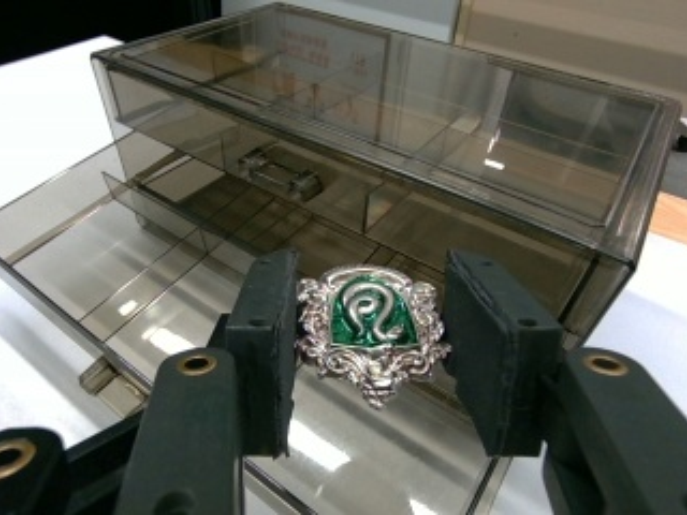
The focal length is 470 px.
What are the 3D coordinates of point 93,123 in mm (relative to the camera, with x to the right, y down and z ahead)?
(-207, -111, 378)

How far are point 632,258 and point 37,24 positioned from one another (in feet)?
4.284

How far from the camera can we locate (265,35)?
27.0 cm

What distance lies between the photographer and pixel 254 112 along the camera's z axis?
0.175 m

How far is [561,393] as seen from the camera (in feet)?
0.224

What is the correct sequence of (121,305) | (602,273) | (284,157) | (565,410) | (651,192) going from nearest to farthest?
(565,410) < (602,273) < (651,192) < (284,157) < (121,305)

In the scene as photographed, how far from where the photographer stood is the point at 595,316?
134mm

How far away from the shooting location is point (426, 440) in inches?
7.51

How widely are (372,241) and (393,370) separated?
8.9 centimetres

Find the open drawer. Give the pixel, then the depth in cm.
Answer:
(123, 267), 25.5 cm

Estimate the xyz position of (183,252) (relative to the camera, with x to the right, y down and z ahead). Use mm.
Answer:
(-92, -3, 265)

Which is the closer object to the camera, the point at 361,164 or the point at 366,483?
the point at 361,164

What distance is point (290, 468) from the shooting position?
179 millimetres

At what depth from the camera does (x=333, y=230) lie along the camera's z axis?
18.1 centimetres

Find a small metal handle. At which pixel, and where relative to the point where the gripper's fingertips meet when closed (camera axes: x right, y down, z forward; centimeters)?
[278,170], offset (-3.0, -3.9, 6.3)

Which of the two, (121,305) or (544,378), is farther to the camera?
(121,305)

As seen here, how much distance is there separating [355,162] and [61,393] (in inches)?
6.31

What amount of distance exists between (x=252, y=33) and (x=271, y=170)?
0.444 ft

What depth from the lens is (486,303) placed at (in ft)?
0.262
